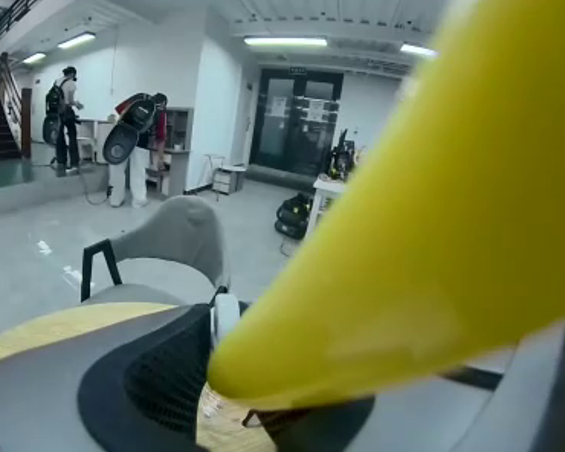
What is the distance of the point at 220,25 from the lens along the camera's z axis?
2705 mm

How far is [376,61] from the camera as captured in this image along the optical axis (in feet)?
12.415

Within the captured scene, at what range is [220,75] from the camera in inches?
124.96

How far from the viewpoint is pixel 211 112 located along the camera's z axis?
10.624 ft

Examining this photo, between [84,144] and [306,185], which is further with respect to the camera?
[306,185]

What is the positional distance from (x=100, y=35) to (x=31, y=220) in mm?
3911

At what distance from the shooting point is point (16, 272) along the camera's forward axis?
3.064 feet

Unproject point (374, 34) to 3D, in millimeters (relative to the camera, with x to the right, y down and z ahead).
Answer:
(1503, -2608, 2687)

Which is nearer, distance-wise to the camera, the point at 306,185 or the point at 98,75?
the point at 98,75

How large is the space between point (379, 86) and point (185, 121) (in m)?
4.041

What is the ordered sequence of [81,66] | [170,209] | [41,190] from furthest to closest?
[81,66], [41,190], [170,209]

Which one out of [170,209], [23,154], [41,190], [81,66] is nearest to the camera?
[170,209]

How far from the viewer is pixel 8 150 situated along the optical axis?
79.63 inches

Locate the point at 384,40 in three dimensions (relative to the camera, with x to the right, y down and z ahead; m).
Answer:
(1.619, -2.506, 2.701)

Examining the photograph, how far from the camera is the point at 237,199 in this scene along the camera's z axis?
3678 millimetres

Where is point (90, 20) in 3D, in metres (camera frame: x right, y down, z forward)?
(-3.019, -3.521, 2.050)

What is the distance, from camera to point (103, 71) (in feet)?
9.121

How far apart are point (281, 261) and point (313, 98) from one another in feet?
13.411

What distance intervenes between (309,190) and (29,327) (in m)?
5.047

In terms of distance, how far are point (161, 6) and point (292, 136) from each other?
3733 millimetres

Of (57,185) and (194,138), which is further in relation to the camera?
(194,138)

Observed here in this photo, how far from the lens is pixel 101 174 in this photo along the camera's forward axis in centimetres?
258.3

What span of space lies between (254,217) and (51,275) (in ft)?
7.942
